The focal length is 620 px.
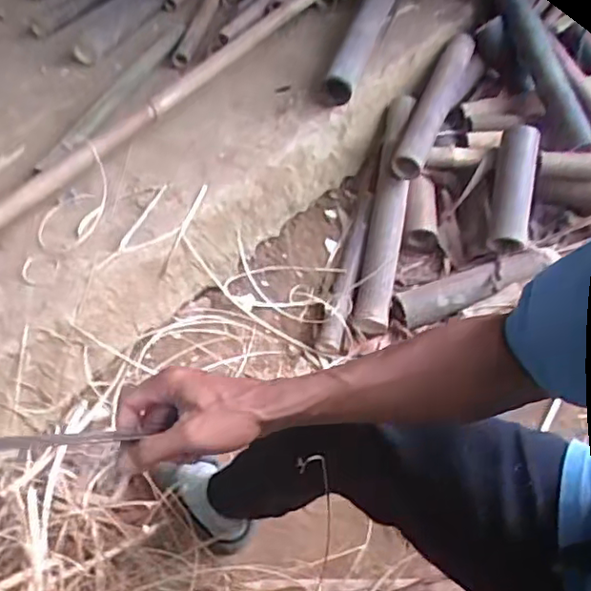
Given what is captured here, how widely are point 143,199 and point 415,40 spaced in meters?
0.879

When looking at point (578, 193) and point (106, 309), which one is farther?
point (578, 193)

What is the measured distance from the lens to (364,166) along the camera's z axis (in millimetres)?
1549

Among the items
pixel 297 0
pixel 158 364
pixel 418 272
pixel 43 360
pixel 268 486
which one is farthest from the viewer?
pixel 297 0

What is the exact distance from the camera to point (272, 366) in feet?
4.219

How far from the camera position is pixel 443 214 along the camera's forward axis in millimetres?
1456

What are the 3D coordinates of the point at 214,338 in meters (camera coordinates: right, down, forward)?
(-0.168, 0.090, 1.300)

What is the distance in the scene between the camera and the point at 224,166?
1.366 metres

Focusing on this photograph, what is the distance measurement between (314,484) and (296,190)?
76.4 cm

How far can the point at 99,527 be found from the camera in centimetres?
104.0

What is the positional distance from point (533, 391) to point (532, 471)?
0.120m

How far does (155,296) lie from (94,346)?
16.1cm

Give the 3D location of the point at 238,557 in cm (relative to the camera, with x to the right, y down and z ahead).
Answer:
(-9.6, 44.5, 106.1)

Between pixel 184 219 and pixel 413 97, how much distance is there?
0.704 metres

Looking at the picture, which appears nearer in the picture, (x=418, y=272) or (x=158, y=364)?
(x=158, y=364)

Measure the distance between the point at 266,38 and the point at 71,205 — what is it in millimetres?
679

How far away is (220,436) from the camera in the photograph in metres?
0.482

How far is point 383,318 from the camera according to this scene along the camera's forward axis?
1332 millimetres

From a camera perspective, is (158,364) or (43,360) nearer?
(43,360)

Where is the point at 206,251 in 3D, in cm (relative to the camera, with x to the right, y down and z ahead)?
(-19.0, -9.4, 132.9)

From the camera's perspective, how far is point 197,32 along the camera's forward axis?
1.718 metres

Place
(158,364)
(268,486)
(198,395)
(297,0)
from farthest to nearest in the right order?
1. (297,0)
2. (158,364)
3. (268,486)
4. (198,395)

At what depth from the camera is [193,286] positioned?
1331 mm
